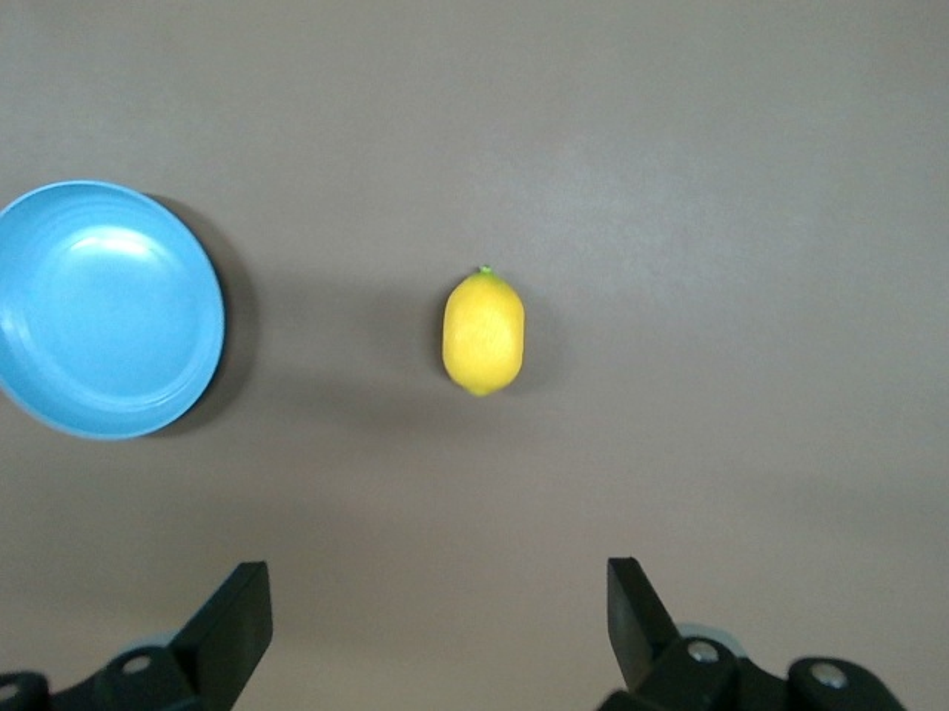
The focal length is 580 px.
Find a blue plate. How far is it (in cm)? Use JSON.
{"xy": [110, 292], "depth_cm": 44.8}
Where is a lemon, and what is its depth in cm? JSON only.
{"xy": [482, 336], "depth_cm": 38.7}
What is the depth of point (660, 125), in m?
0.420
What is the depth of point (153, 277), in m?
0.444
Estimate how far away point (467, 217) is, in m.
0.436
